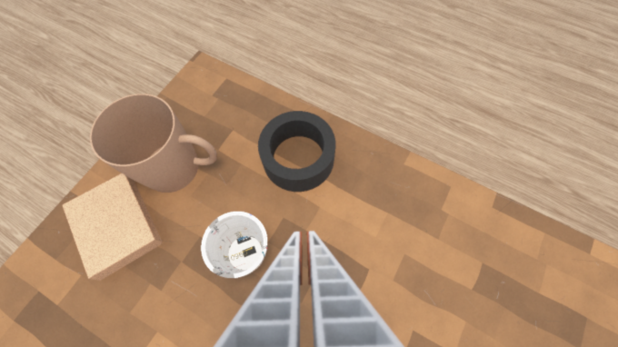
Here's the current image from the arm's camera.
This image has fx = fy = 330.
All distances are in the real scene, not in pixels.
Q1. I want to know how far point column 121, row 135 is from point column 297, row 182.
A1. About 24.6 centimeters.

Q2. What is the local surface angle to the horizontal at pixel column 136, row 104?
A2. About 89°.

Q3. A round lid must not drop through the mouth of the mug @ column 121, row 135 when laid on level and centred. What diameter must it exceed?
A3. About 9.6 centimeters.

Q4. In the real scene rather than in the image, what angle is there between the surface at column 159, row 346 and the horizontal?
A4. About 0°.

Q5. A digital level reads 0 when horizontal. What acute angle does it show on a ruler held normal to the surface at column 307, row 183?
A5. About 1°.

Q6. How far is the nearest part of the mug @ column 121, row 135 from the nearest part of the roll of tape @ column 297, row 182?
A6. About 5.6 centimeters.

